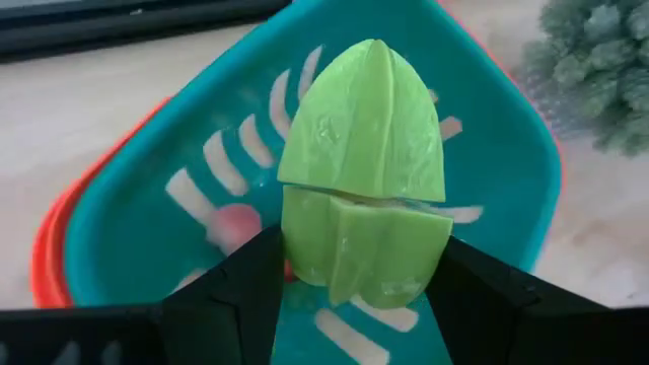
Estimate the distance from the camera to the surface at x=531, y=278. 2.7in
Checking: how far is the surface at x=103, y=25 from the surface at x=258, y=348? 8.4in
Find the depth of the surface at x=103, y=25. 7.6in
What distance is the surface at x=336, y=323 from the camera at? 8.6in
